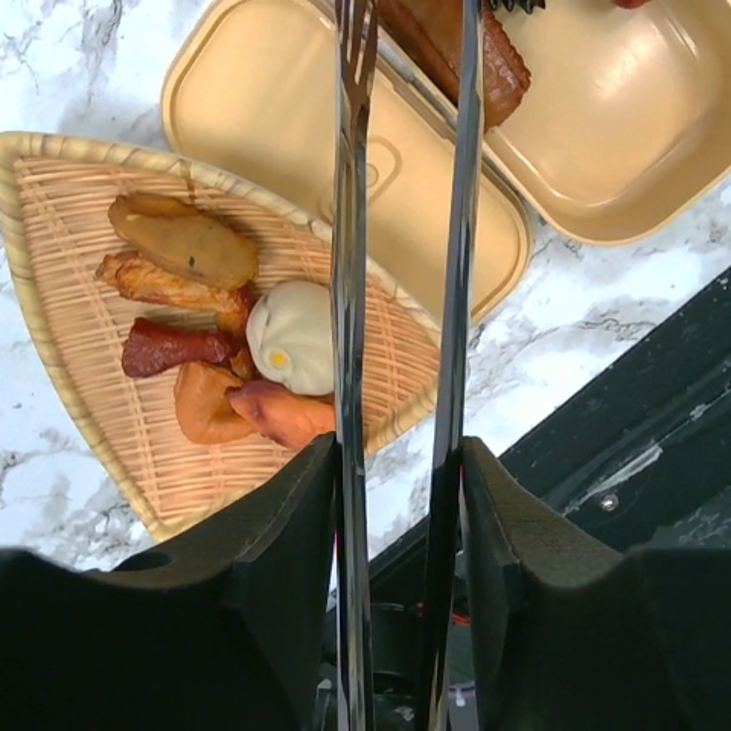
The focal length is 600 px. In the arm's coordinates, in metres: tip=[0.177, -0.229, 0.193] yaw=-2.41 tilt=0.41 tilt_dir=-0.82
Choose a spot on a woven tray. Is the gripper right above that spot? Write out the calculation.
Woven tray: pixel (54, 183)
Spot straight below the gripper: (414, 258)
Error right in the picture ≈ -0.161 m
Error up in the picture ≈ 0.041 m
Picture right, in the arm's axes = (cos(yaw), sin(yaw)) = (cos(-2.41), sin(-2.41)) = (-0.744, -0.668)
Picture up, in the arm's axes = (-sin(yaw), cos(yaw)) = (0.668, -0.744)
Move = error right * picture right + error up * picture up = -0.161 * (-0.744, -0.668) + 0.041 * (0.668, -0.744) = (0.147, 0.077) m
New position = tip + move = (0.177, -0.229) + (0.147, 0.077) = (0.324, -0.152) m
Length of the move = sqrt(0.147^2 + 0.077^2) = 0.166 m
Lined up (within 0.02 m)? 0.166 >= 0.02, so no
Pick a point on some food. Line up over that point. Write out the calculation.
Food: pixel (288, 328)
Spot straight below the gripper: (414, 258)
Error right in the picture ≈ -0.058 m
Error up in the picture ≈ -0.023 m
Picture right, in the arm's axes = (cos(yaw), sin(yaw)) = (cos(-2.41), sin(-2.41)) = (-0.744, -0.668)
Picture up, in the arm's axes = (-sin(yaw), cos(yaw)) = (0.668, -0.744)
Move = error right * picture right + error up * picture up = -0.058 * (-0.744, -0.668) + (-0.023) * (0.668, -0.744) = (0.028, 0.056) m
New position = tip + move = (0.177, -0.229) + (0.028, 0.056) = (0.205, -0.173) m
Length of the move = sqrt(0.028^2 + 0.056^2) = 0.063 m
Lined up already (within 0.02 m)? 0.063 >= 0.02, so no
